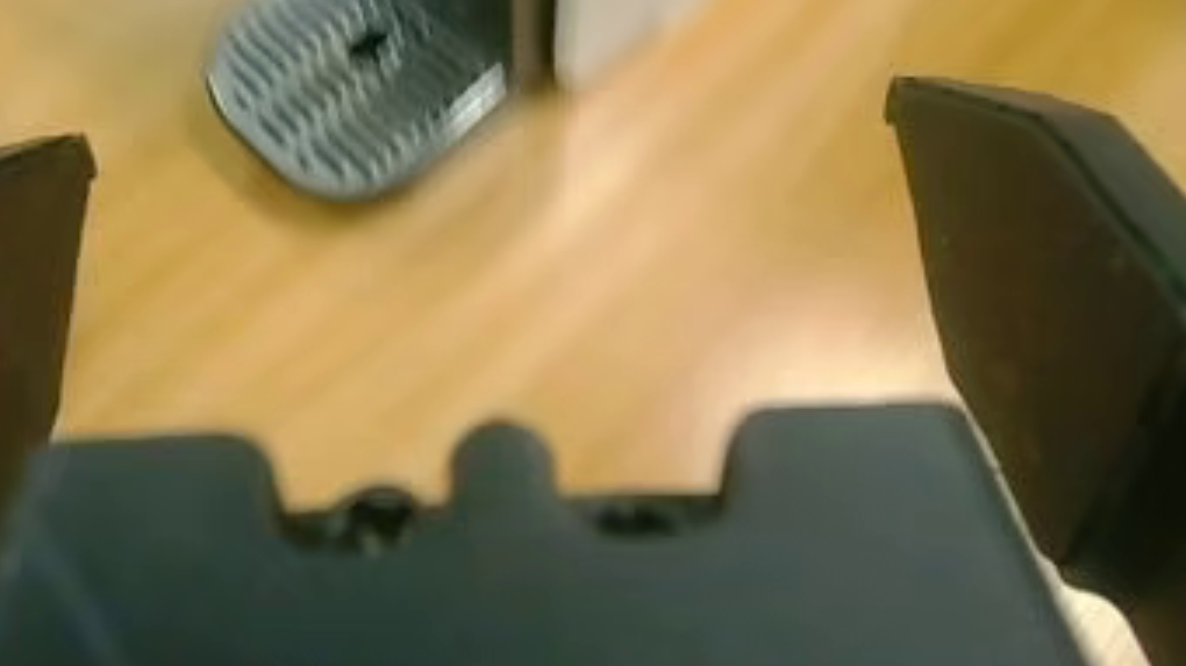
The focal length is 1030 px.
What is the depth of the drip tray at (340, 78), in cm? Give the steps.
Physical span: about 7.4 cm
Opposite edges: (265, 161), (423, 3)
Apparent span = sqrt((423 - 265)^2 + (161 - 3)^2) = 223 px
Depth = focal length * physical span / apparent span = 1030 * 7.4 / 223 = 34.2 cm
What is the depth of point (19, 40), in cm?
37.0
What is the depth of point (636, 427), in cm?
31.8
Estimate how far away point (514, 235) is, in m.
0.34
